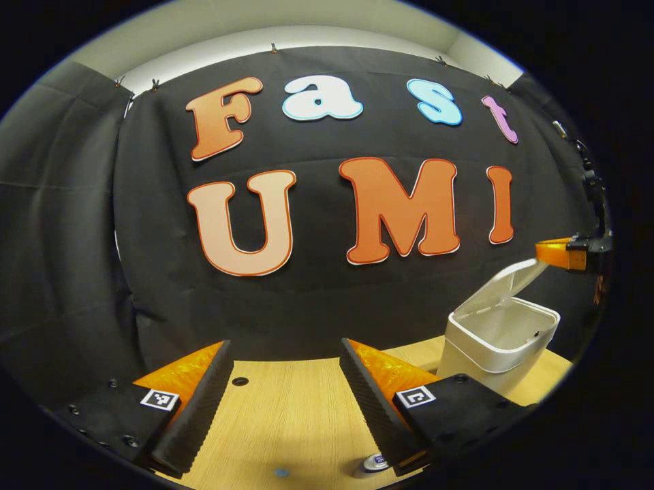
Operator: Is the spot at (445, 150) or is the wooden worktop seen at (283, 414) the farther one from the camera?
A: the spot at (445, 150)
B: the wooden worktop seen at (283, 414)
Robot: A
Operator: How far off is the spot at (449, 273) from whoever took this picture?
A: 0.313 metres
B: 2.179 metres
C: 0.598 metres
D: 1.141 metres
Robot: C
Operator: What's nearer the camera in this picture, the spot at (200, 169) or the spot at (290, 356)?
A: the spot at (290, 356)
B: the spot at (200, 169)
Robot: B
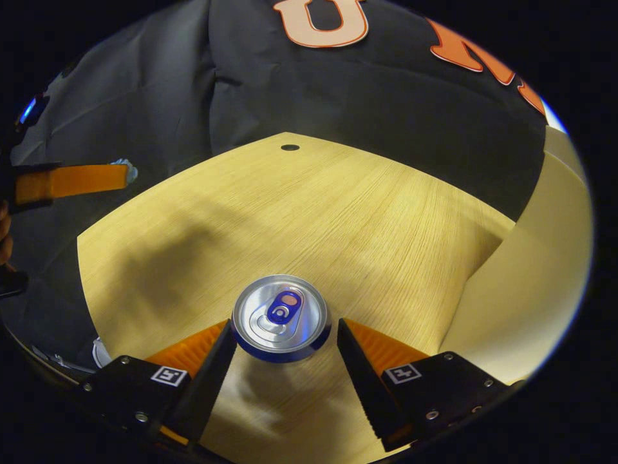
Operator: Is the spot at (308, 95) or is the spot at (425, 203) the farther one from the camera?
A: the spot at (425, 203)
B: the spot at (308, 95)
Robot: B
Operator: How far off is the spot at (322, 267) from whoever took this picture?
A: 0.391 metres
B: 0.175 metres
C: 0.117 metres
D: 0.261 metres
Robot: D
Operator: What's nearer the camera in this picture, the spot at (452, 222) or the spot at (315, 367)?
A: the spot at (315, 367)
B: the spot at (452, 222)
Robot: A
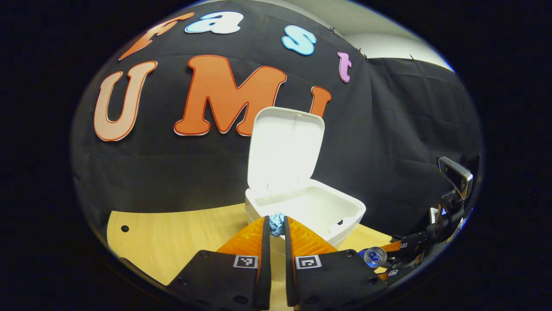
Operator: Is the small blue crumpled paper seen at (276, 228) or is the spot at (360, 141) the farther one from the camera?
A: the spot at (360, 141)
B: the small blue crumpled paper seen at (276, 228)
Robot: A
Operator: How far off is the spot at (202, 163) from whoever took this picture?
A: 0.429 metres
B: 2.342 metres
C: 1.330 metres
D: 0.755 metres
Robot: A
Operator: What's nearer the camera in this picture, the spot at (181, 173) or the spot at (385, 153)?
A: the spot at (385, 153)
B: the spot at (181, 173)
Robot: B
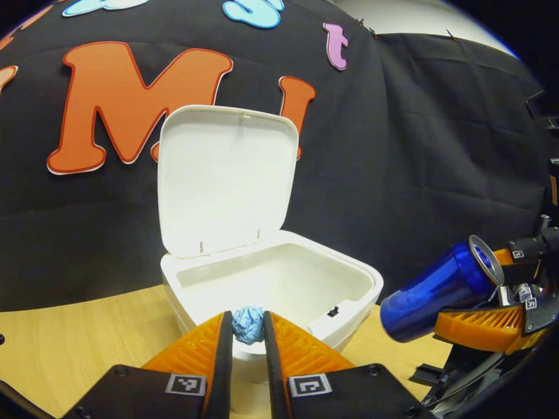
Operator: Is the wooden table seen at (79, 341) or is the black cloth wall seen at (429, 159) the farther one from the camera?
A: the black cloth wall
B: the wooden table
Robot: A
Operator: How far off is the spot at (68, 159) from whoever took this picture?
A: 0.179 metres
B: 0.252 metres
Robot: B
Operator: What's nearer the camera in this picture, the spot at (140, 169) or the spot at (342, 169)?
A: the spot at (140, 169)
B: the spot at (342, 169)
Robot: A
